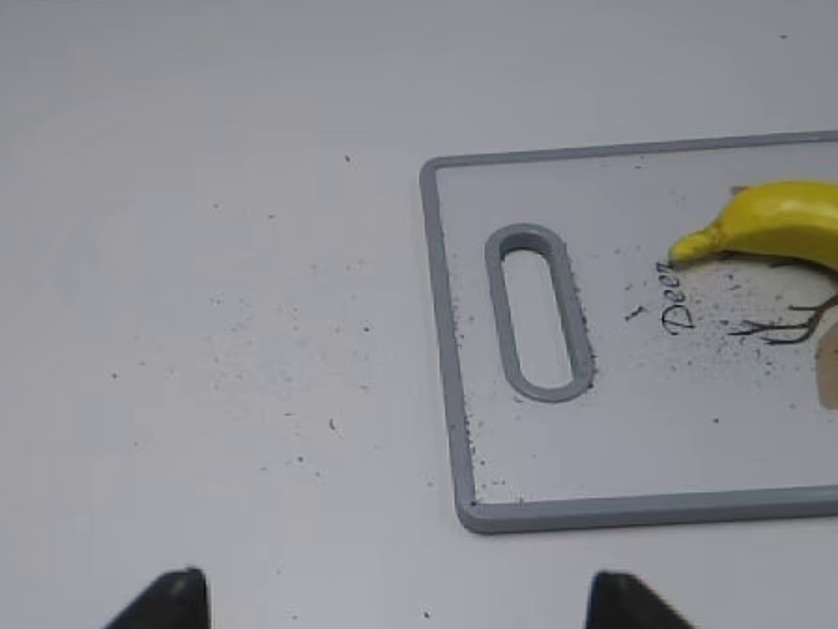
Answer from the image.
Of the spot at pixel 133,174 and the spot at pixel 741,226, the spot at pixel 741,226 is higher.
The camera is 0.33 metres above the table.
